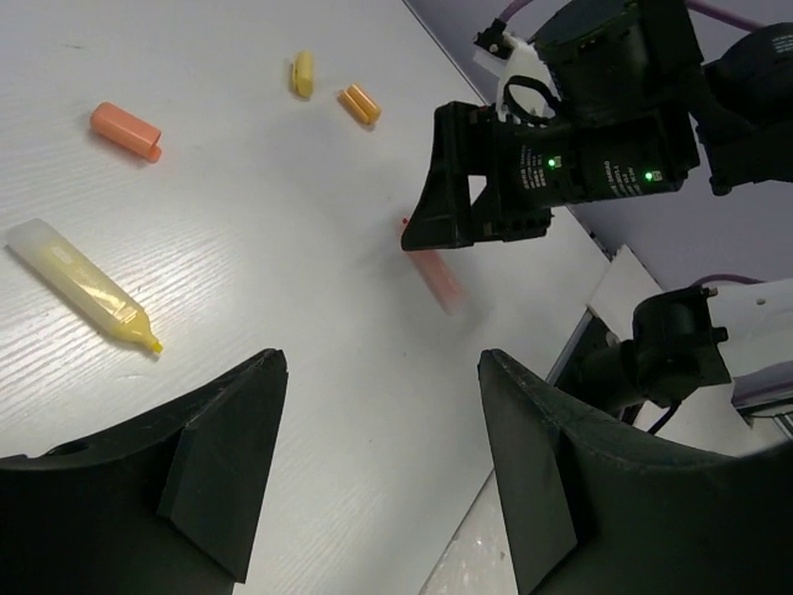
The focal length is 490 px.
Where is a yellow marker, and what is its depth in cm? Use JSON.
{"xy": [34, 241], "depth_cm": 27.0}
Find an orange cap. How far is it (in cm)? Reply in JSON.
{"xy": [117, 124], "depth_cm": 32.3}
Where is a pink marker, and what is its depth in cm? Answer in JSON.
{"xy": [441, 282], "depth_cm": 45.3}
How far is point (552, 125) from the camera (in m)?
0.318
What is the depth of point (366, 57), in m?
0.555
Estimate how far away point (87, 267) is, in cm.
27.9
